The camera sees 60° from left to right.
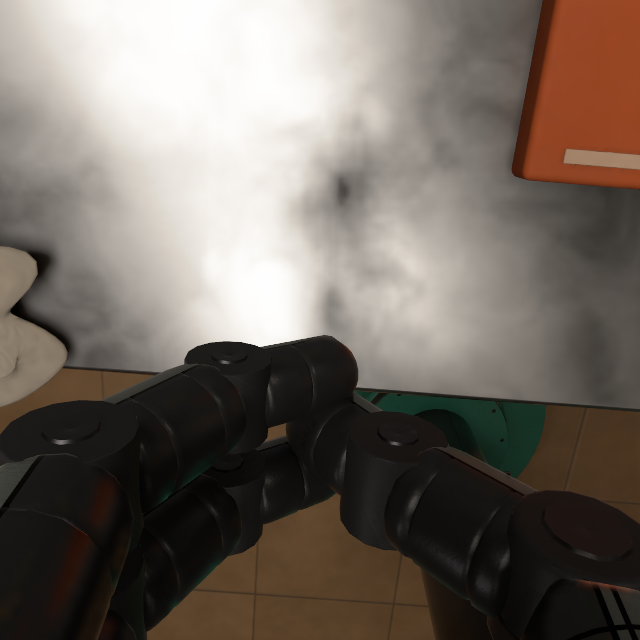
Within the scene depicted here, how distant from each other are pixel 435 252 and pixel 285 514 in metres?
0.269

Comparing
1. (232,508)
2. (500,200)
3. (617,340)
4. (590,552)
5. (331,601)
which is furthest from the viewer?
(331,601)

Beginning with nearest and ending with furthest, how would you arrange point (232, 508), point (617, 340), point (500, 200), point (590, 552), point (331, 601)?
1. point (590, 552)
2. point (232, 508)
3. point (500, 200)
4. point (617, 340)
5. point (331, 601)

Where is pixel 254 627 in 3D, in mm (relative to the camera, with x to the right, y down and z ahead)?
(-183, 858, 1557)

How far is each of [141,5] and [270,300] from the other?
0.611 feet

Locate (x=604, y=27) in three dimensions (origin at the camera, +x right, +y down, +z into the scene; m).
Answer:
(0.148, -0.152, 0.290)

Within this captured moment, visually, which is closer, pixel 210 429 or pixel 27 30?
pixel 210 429

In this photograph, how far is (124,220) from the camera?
354 mm

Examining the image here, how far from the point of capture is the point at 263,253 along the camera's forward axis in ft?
1.181

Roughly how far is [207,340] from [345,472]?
290 mm

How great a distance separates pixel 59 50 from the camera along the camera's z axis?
1.056 ft

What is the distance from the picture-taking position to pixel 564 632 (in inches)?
2.52

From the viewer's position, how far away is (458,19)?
1.031 feet

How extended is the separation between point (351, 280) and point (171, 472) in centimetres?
29.1

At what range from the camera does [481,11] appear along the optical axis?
31.3cm

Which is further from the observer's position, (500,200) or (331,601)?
(331,601)

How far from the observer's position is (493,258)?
35.9 cm

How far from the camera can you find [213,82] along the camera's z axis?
1.072 feet

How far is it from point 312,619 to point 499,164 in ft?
4.999

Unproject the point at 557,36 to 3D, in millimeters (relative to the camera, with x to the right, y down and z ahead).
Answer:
(124, -148, 292)

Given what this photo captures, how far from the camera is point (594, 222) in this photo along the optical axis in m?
0.351

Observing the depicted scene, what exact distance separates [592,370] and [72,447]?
38.3 centimetres

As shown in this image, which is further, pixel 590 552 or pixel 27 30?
pixel 27 30
